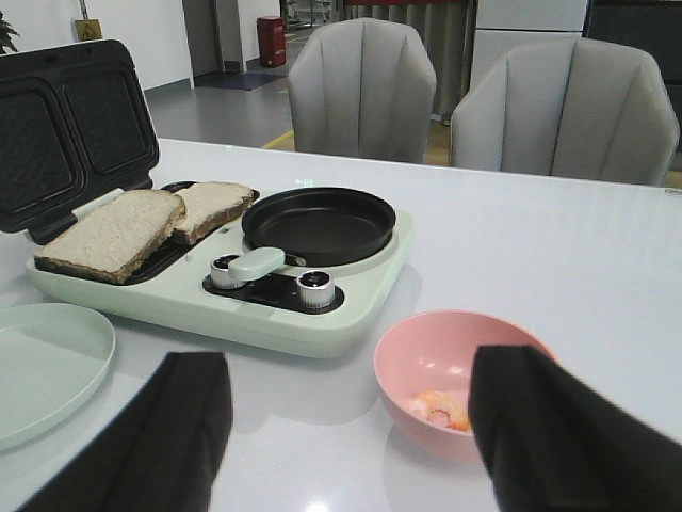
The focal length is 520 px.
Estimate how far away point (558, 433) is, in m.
0.078
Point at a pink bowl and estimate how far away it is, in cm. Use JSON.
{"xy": [424, 352], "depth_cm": 42.5}
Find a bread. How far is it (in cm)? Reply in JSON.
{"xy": [110, 242], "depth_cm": 51.5}
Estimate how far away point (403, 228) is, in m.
0.575
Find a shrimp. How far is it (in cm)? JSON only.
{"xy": [434, 408], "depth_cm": 39.7}
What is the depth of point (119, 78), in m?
0.648
